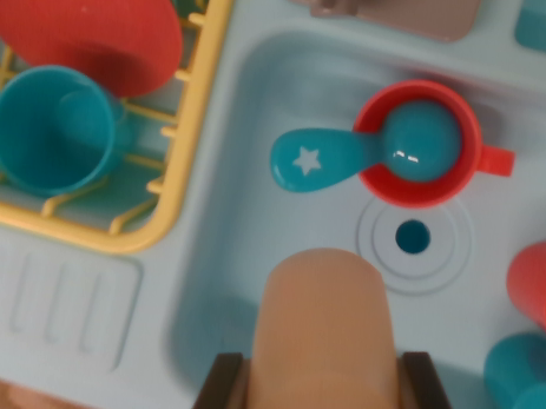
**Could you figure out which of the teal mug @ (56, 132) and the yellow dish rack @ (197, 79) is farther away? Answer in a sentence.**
When the teal mug @ (56, 132) and the yellow dish rack @ (197, 79) are compared by camera distance, the farther is the teal mug.

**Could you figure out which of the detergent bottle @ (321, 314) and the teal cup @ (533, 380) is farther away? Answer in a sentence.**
When the detergent bottle @ (321, 314) and the teal cup @ (533, 380) are compared by camera distance, the farther is the teal cup.

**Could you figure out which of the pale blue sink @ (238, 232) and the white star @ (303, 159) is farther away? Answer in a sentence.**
When the pale blue sink @ (238, 232) and the white star @ (303, 159) are compared by camera distance, the farther is the pale blue sink.

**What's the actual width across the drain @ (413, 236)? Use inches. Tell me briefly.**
Edge to edge, the drain @ (413, 236) spans 0.7 in.

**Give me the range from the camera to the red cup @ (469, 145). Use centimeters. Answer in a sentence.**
The estimated depth of the red cup @ (469, 145) from the camera is 33.2 cm.

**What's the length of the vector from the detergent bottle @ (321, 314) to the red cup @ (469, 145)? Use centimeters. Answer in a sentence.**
Measured point to point, the detergent bottle @ (321, 314) and the red cup @ (469, 145) are 20.1 cm apart.

